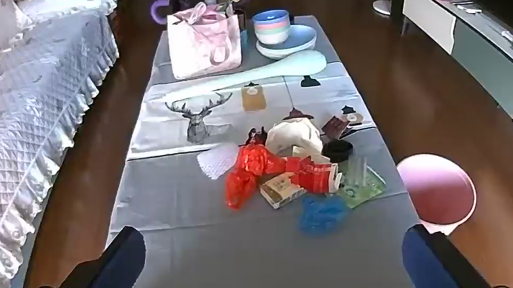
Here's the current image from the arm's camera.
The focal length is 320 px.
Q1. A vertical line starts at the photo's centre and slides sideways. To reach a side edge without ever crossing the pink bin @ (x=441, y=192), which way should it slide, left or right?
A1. Left

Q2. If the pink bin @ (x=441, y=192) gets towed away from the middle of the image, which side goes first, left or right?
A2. Right

